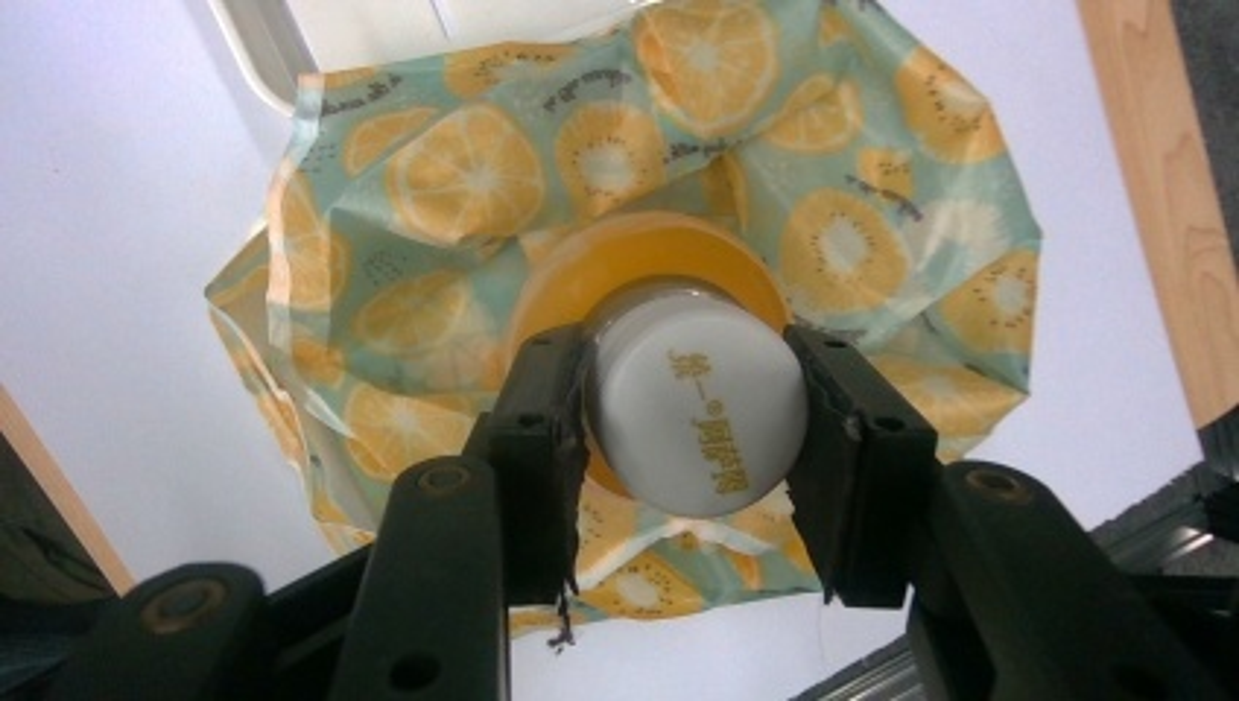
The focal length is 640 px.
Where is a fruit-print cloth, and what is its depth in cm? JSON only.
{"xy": [767, 118], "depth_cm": 22.8}
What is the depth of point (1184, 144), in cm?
34.7
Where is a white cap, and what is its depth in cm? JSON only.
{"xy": [699, 404], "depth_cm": 9.0}
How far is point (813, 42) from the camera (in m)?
0.219
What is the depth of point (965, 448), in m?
0.216
